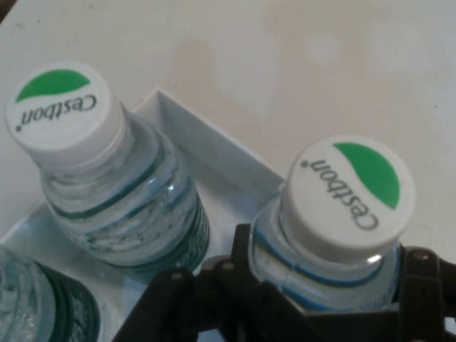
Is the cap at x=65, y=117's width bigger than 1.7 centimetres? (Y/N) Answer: Y
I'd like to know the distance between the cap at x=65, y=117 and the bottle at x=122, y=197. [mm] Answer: 44 millimetres
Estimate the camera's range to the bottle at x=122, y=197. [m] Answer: 0.163 metres
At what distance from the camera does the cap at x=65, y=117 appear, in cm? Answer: 12.9 centimetres
